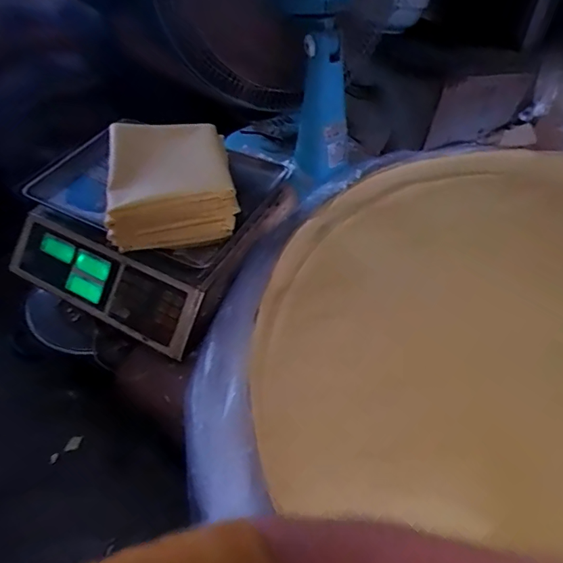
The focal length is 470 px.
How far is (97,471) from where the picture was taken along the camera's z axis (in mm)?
1037

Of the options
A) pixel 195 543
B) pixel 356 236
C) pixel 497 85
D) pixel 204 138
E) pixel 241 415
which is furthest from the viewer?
pixel 497 85

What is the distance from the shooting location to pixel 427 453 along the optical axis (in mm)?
549

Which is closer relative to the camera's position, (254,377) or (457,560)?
(457,560)

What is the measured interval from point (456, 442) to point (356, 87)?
2.190 ft

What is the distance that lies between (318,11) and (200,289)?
0.404 m

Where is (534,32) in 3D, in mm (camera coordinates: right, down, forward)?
(488, -479, 904)

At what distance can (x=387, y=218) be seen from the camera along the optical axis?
0.767 m

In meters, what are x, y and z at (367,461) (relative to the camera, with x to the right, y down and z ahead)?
(0.099, 0.207, 0.542)

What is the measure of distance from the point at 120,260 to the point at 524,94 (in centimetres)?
81.8

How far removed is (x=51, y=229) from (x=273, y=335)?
366 mm

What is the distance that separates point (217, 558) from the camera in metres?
0.269

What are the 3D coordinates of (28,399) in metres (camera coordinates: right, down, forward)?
(-0.558, 0.260, 1.034)

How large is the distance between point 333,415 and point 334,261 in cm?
25.1

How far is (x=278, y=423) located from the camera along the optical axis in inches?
20.54

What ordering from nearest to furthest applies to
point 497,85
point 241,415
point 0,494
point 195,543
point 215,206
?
point 195,543 → point 241,415 → point 215,206 → point 497,85 → point 0,494

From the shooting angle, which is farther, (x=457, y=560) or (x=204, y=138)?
(x=204, y=138)

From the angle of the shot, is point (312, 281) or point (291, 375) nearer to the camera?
point (291, 375)

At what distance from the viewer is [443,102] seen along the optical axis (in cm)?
81.1

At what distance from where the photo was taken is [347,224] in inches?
30.00

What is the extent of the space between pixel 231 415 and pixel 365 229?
0.380 meters

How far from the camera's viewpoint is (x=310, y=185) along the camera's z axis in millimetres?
817

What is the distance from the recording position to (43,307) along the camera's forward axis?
971 mm
